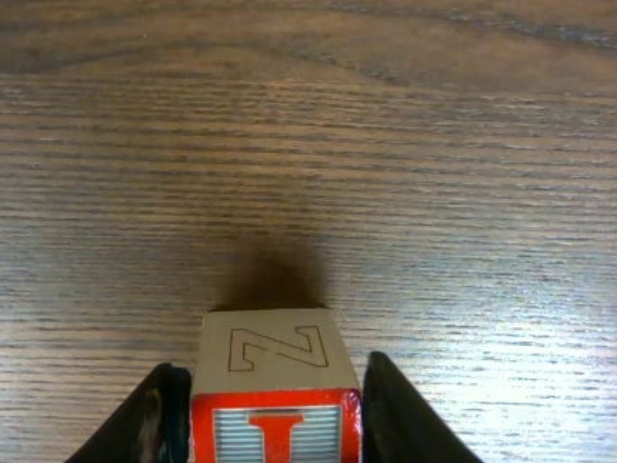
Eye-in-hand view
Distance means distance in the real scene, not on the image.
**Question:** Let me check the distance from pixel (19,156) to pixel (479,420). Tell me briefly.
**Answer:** The 3D distance between pixel (19,156) and pixel (479,420) comes to 128 mm.

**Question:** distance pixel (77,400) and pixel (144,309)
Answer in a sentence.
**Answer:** A straight line from pixel (77,400) to pixel (144,309) would be 31 mm long.

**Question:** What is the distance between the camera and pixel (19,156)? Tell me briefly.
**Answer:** From the lens, pixel (19,156) is about 93 mm away.

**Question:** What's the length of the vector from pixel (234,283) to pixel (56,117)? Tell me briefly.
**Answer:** Going straight from pixel (234,283) to pixel (56,117) covers 53 mm.

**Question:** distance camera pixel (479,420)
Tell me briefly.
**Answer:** The camera depth at pixel (479,420) is 126 mm.

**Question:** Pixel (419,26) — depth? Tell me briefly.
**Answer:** The image puts pixel (419,26) at a depth of 96 mm.

